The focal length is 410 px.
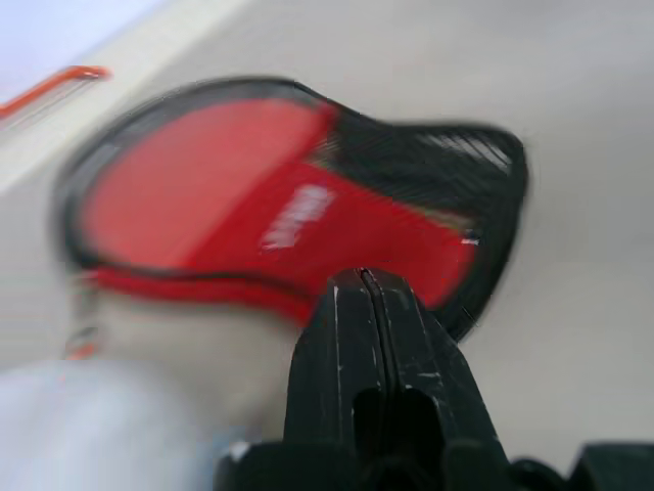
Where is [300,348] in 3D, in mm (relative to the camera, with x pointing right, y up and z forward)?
(-5, -19, 75)

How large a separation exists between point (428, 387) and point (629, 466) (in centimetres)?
2.6

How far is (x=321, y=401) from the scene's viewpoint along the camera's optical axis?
0.06 m

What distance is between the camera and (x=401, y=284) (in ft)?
0.27

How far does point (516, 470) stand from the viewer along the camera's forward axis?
0.05 metres

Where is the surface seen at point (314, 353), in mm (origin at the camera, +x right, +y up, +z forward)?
(-2, -18, 69)

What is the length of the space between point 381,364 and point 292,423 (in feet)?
0.05

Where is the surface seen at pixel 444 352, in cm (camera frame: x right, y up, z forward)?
(1.9, -1.8, 6.7)

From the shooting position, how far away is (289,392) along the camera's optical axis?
68mm

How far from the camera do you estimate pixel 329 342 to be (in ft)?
0.22

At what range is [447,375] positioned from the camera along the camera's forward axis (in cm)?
6.3

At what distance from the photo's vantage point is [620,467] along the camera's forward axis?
5.0cm

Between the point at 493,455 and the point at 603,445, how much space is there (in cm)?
1.6

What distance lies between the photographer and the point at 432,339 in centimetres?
6.9

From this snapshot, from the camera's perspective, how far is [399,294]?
0.08 metres
